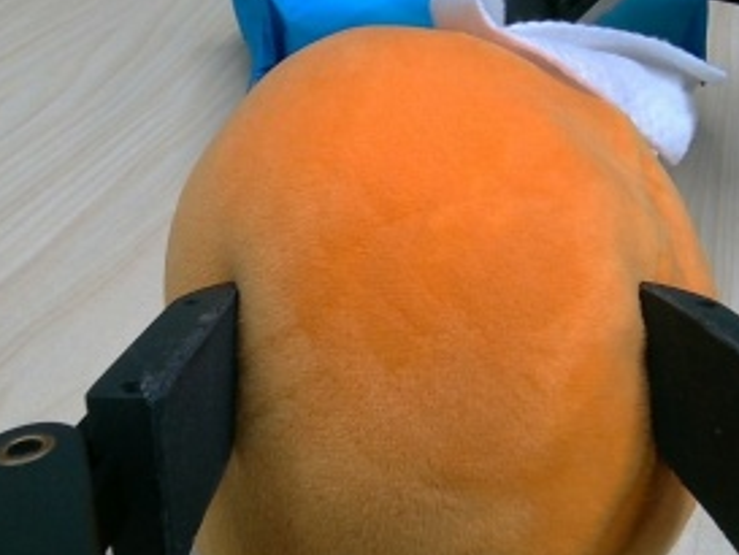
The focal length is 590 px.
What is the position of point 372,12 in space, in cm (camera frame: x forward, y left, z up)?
(22.3, -0.1, 10.0)

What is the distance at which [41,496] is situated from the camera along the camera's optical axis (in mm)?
54

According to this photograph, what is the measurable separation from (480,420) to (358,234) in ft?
0.096

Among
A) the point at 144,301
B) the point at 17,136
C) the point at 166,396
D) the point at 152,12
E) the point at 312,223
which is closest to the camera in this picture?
the point at 166,396

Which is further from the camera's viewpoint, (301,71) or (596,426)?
(301,71)

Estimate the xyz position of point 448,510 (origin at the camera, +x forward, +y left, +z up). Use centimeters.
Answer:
(7.1, -1.0, -2.8)

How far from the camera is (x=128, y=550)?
67 mm

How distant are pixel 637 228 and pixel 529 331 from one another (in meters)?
0.030

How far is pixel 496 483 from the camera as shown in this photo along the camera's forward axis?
0.071m

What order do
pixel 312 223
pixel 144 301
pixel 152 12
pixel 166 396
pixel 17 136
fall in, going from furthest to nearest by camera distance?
pixel 152 12 > pixel 17 136 > pixel 144 301 > pixel 312 223 > pixel 166 396

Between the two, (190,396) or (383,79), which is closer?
(190,396)

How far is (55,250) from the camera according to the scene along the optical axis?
0.712 feet

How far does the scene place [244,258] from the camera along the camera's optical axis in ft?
0.281

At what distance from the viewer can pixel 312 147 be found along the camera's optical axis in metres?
0.087

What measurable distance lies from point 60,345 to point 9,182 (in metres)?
0.092

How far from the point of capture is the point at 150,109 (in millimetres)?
279

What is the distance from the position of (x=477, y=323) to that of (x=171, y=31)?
317 mm

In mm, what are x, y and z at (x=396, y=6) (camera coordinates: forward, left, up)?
(224, -11, 103)

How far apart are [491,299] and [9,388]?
16.3cm

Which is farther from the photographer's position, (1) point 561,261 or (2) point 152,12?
(2) point 152,12

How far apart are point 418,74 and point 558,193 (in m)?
0.029

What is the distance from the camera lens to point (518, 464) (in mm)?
72

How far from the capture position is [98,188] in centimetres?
24.0
